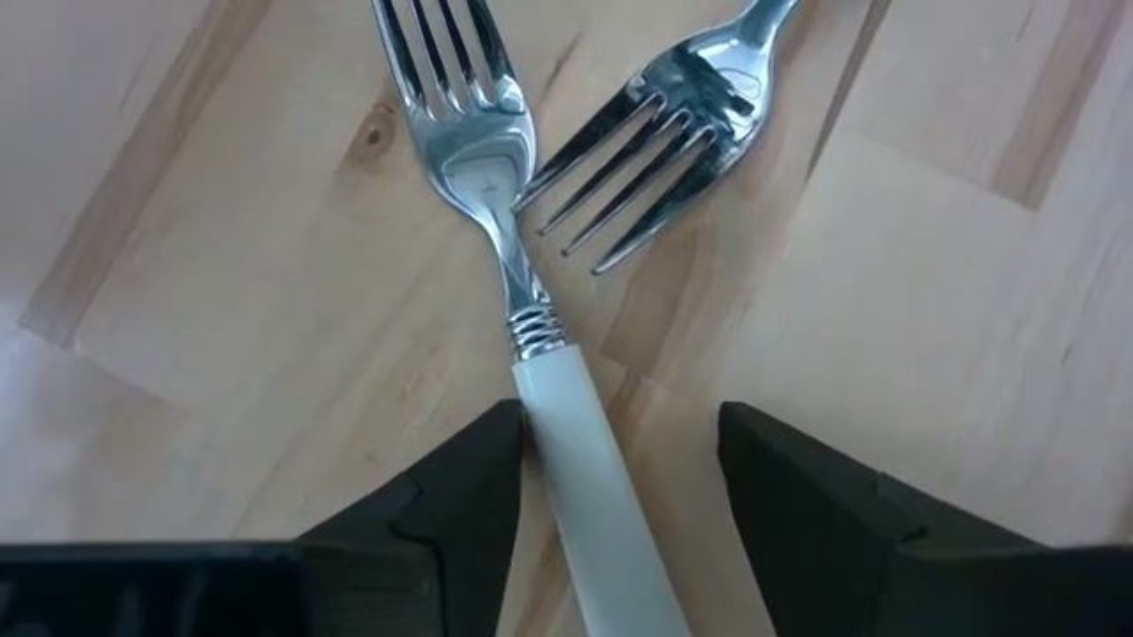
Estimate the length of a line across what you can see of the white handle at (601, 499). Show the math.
Physical size ≈ 1.3 cm
Opposite edges: (557, 517), (631, 488)
Size in the image = √((631 − 557)² + (517 − 488)²) = 79 px
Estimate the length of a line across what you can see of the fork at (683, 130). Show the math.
Physical size ≈ 2.7 cm
Opposite edges: (631, 78), (725, 172)
Size in the image = √((725 − 631)² + (172 − 78)²) = 133 px
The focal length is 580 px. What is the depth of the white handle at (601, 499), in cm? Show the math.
Distance from the camera = focal length × physical size ÷ size in the image = 580 × 1.3 ÷ 79 = 9.5 cm
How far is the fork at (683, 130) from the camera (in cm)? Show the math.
Distance from the camera = focal length × physical size ÷ size in the image = 580 × 2.7 ÷ 133 = 11.8 cm
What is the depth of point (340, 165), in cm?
11.4
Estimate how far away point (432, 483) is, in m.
0.070
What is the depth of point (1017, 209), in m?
0.110
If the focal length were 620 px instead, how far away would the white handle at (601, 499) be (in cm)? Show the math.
Distance from the camera = focal length × physical size ÷ size in the image = 620 × 1.3 ÷ 79 = 10.2 cm
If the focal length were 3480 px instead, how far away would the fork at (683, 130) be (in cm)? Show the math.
Distance from the camera = focal length × physical size ÷ size in the image = 3480 × 2.7 ÷ 133 = 70.6 cm
